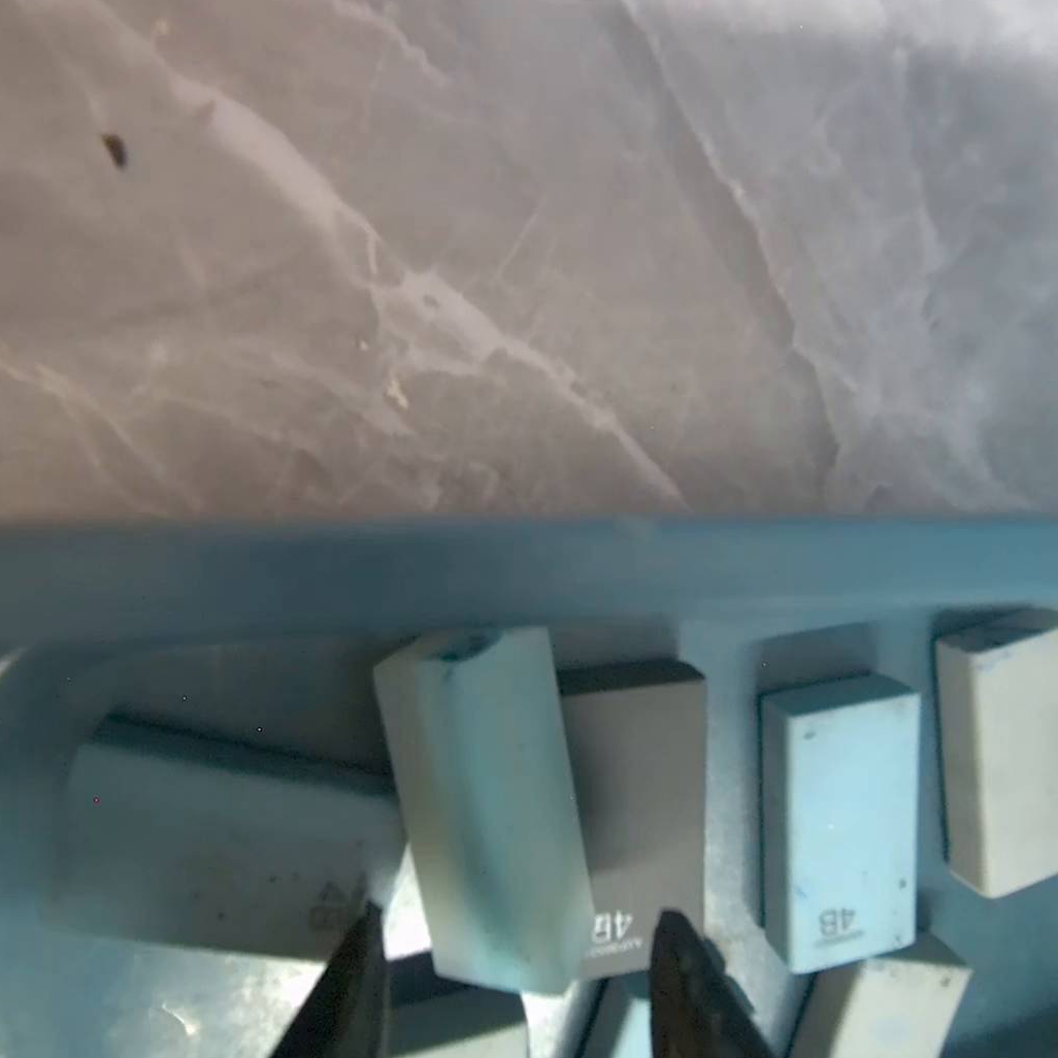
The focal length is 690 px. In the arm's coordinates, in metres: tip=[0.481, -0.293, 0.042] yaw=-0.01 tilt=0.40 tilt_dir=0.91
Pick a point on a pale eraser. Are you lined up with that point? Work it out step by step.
Pale eraser: at (477, 788)
Where the gripper would land: (523, 943)
Gap right in the image ≈ -0.006 m
Gap up in the image ≈ 0.022 m
Image right, in the arm's axes = (cos(yaw), sin(yaw)) = (cos(-0.01), sin(-0.01)) = (1.000, -0.010)
Image up, in the arm's axes = (-sin(yaw), cos(yaw)) = (0.010, 1.000)
Move = gap right × image right + gap up × image up = -0.006 × (1.000, -0.010) + 0.022 × (0.010, 1.000) = (-0.006, 0.022) m
New position = tip + move = (0.481, -0.293) + (-0.006, 0.022) = (0.475, -0.271) m
Distance to move = √((-0.006)² + 0.022²) = 0.023 m
Lined up (within 0.02 m)? 0.023 ≥ 0.02, so no
